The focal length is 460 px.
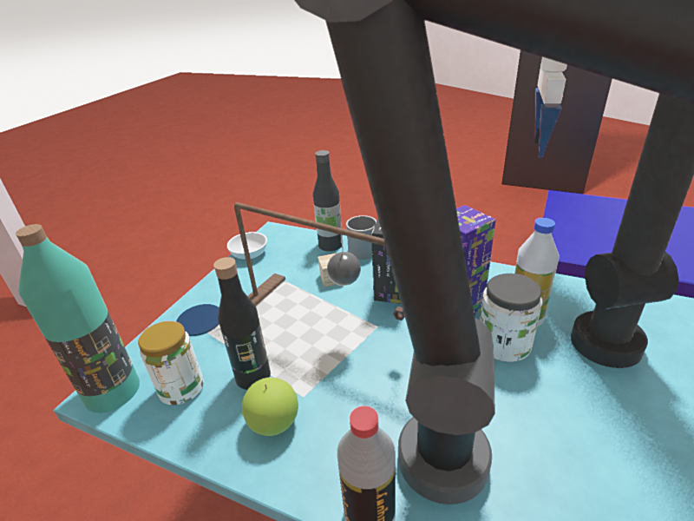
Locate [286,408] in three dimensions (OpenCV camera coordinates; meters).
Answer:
(-0.085, 0.208, 0.643)

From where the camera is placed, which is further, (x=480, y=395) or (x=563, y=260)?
(x=563, y=260)

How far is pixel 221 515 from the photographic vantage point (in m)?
1.221

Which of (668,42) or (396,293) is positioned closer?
(668,42)

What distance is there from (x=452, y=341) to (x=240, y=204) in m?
0.497

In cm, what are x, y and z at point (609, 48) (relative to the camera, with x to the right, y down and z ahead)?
(17.1, -13.8, 29.8)

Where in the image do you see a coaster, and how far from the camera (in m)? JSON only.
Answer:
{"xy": [199, 319], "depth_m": 0.898}

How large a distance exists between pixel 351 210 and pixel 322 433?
2007mm

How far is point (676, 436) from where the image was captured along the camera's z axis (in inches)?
24.99

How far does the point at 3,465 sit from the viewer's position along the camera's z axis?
1.384m

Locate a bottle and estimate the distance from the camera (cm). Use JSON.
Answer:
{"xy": [75, 322], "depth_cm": 63.3}

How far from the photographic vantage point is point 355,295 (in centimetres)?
93.6

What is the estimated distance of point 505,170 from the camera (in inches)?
106.61

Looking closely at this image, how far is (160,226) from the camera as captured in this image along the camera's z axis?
2588mm

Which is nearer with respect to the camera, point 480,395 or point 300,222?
point 480,395

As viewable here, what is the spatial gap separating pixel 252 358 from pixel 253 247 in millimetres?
441

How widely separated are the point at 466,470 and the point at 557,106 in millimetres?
632

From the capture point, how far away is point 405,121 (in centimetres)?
34.5

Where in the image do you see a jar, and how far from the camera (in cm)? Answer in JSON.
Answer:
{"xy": [511, 314], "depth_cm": 70.4}

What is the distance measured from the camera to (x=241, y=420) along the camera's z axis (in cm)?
70.0
